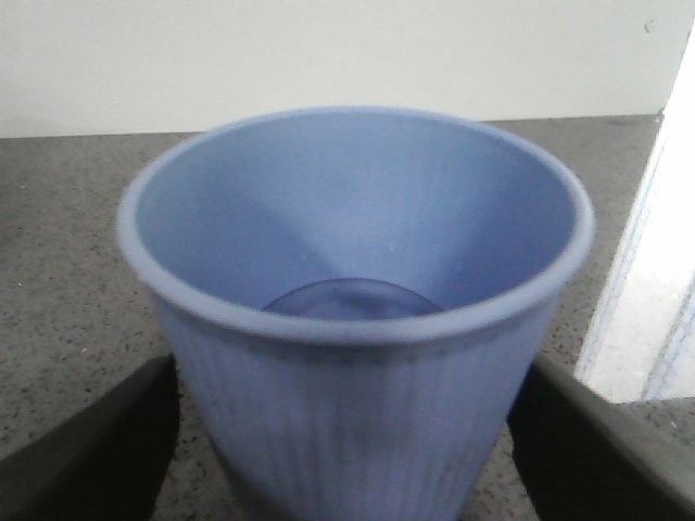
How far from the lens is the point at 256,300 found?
13.0 centimetres

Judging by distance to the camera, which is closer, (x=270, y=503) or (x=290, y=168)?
(x=270, y=503)

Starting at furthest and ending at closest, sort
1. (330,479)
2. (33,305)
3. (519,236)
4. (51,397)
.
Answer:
(33,305) → (51,397) → (519,236) → (330,479)

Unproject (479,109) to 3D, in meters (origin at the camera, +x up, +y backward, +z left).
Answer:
(0.105, -0.399, -0.095)

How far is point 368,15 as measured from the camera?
36.4cm

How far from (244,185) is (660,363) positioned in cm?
17.8

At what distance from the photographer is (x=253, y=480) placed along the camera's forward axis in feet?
0.29

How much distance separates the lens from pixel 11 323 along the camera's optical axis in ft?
0.73

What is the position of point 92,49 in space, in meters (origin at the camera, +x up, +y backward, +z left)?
(0.135, -0.361, 0.174)

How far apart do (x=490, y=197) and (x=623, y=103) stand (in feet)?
1.18

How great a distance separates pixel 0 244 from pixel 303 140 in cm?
22.5

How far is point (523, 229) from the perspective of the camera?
0.10 m

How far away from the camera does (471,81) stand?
0.39 metres

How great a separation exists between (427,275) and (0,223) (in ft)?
0.86

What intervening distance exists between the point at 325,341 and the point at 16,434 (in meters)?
0.17

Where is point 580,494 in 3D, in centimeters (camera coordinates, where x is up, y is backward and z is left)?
(-3.8, -8.3, -3.5)

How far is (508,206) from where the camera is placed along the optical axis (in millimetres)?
110

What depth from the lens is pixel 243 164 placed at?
0.12m

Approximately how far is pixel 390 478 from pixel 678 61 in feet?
1.40

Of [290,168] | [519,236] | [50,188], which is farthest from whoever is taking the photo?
[50,188]

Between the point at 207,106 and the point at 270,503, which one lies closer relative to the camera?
the point at 270,503

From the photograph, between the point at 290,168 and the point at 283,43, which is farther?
the point at 283,43

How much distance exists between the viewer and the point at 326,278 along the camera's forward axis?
0.460ft
